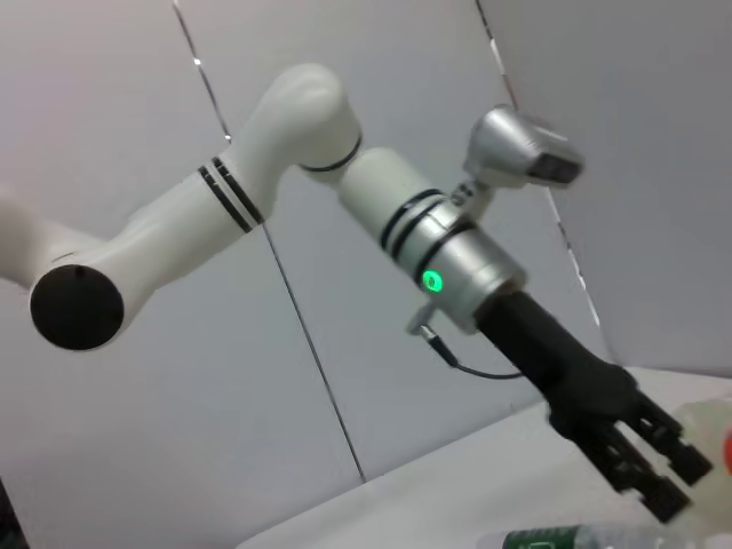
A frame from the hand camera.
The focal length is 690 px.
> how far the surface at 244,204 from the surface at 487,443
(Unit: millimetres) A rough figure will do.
515
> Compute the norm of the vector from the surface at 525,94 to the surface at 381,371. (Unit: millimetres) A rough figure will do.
435
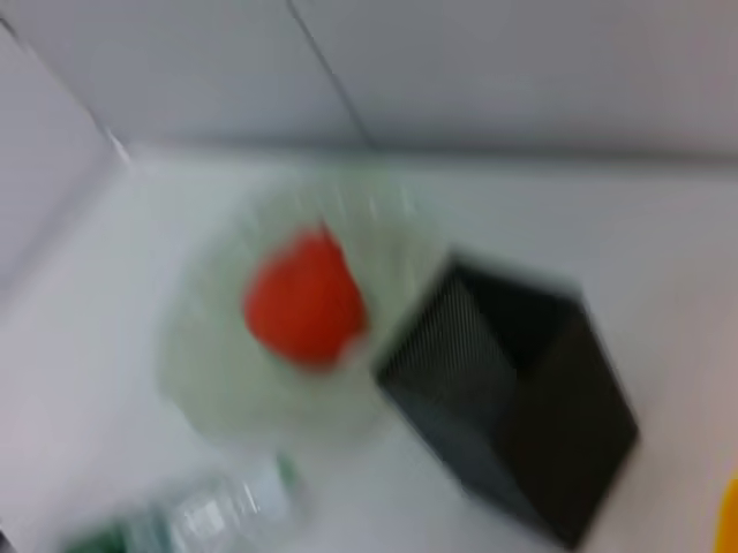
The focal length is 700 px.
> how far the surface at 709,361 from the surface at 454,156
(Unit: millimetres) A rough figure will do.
263
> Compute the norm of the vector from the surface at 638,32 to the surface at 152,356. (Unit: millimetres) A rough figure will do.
425
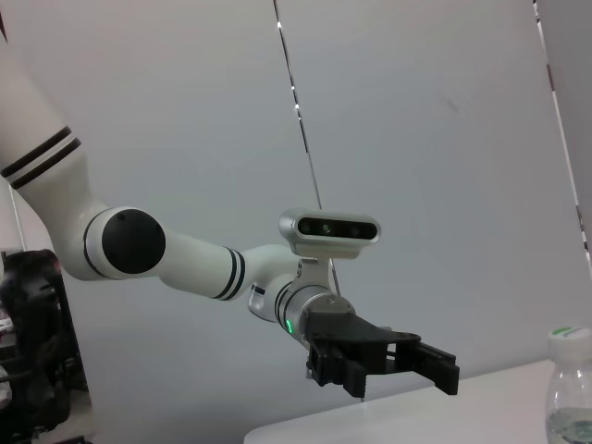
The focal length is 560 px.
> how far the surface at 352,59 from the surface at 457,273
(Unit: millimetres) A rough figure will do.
375
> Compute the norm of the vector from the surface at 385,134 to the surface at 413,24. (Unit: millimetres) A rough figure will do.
174
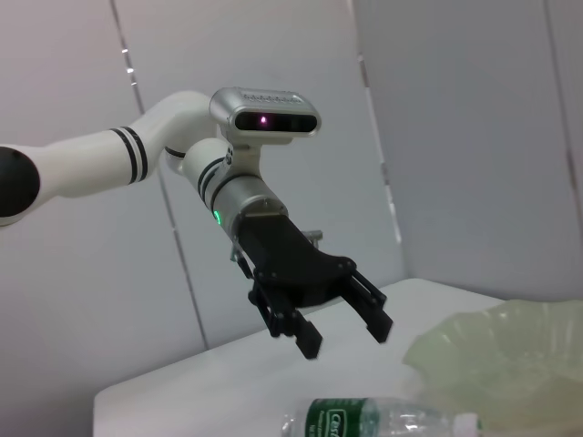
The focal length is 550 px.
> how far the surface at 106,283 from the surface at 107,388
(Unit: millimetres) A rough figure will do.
167
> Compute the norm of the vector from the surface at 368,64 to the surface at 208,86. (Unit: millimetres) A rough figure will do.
291
